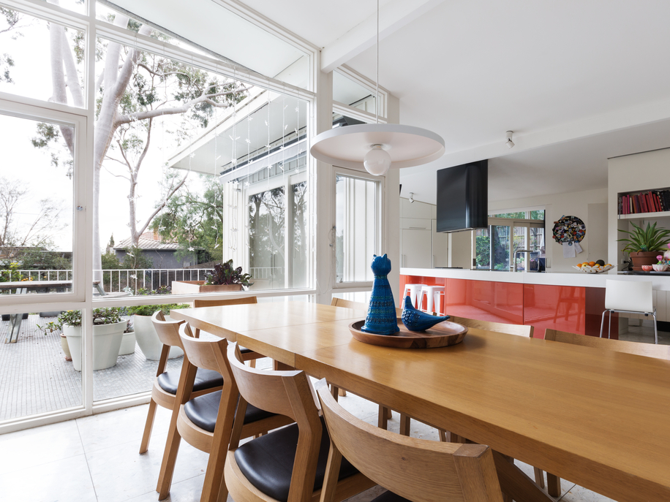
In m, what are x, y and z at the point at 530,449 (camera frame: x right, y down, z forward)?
(0.34, 0.35, 0.64)

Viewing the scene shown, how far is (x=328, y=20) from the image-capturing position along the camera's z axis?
324 centimetres

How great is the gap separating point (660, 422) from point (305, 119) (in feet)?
11.7

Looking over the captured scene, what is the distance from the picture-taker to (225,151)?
3.16 meters

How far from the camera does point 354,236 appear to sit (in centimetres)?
404

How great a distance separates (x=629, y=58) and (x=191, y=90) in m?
3.87

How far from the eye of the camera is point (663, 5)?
105 inches

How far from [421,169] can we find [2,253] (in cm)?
579

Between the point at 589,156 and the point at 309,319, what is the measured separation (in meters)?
5.54

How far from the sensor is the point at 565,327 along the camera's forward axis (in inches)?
160

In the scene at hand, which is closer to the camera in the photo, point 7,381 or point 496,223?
point 7,381

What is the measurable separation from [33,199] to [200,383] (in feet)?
5.58

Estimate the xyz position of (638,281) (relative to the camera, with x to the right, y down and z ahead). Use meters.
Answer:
(2.96, 0.30, 3.54)

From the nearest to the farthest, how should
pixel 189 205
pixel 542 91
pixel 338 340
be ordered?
1. pixel 338 340
2. pixel 189 205
3. pixel 542 91

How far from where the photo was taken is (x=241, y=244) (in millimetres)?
3275

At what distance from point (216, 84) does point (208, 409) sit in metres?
2.67

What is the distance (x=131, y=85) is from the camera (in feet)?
8.99

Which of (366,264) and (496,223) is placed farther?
(496,223)

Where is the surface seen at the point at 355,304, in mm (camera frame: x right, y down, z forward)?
(146, 381, 2653)

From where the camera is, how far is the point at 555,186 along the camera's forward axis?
7.47m

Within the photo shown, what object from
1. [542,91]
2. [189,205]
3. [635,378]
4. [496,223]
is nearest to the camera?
[635,378]

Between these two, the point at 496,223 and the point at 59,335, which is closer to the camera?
the point at 59,335

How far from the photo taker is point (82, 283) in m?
2.48
